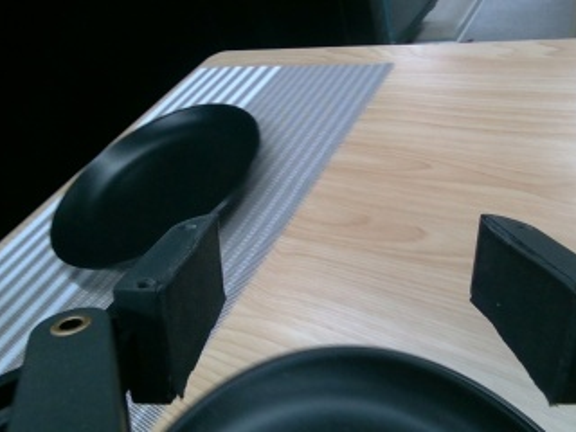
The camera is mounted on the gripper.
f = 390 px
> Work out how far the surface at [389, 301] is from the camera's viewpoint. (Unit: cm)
Maybe 23.0 centimeters.
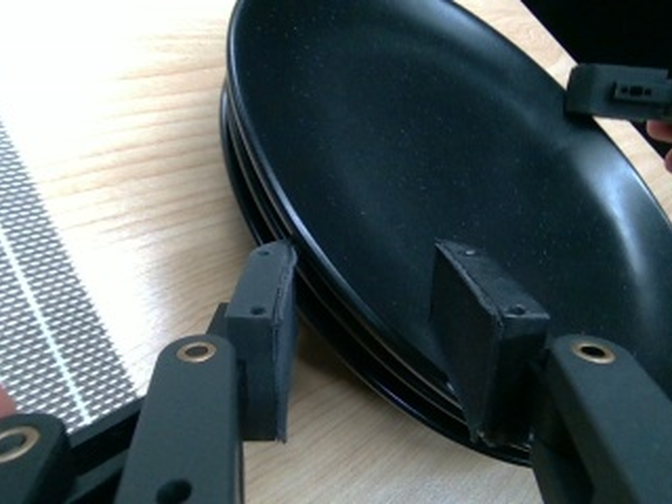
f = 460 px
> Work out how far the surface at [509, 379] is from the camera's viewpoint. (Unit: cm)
Maybe 7.4 centimeters.
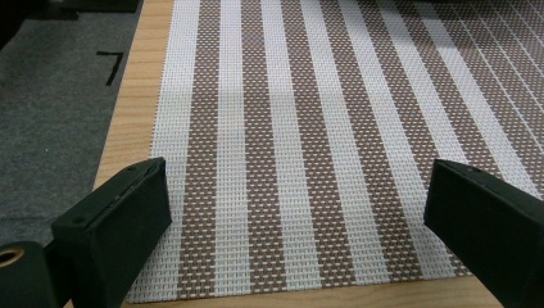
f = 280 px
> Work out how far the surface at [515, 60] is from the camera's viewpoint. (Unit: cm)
Maybe 14.4 centimeters.
